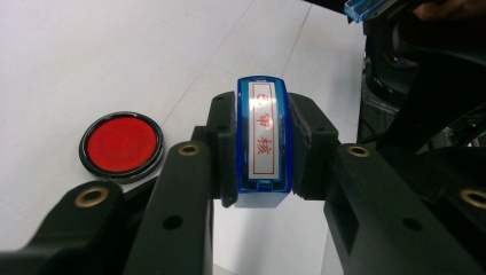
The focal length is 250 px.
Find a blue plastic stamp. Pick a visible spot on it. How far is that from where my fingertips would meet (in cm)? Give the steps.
Where the fingertips would meet: at (253, 126), depth ~ 10.8 cm
Blue plastic stamp: at (264, 140), depth ~ 9.8 cm
Ahead = object depth - fingertip depth = 9.8 - 10.8 = -1.0 cm
Right of the fingertips ~ 0.4 cm
Down from the fingertips ~ 0.6 cm
Straight-line distance = sqrt(ahead**2 + right**2 + down**2) = sqrt((-1.0)**2 + 0.4**2 + 0.6**2) = 1.2 cm
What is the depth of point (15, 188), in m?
0.193
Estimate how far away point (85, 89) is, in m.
0.255
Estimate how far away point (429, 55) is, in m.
0.256
